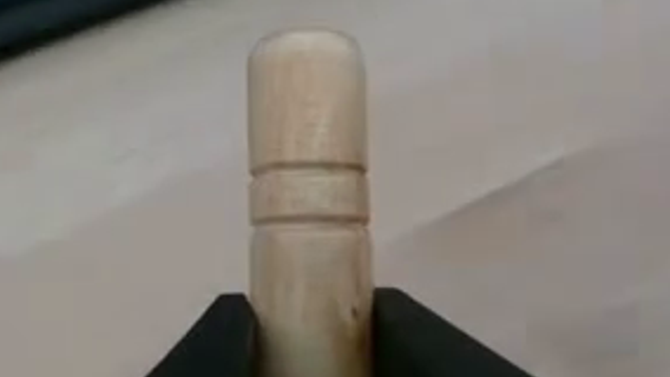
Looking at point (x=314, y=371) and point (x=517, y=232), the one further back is point (x=517, y=232).
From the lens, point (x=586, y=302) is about 27 centimeters away.
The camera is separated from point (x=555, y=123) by 29 centimeters.
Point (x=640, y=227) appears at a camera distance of 28 centimeters.
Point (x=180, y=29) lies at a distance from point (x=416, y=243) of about 11 centimeters.
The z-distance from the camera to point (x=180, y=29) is 27 centimeters.
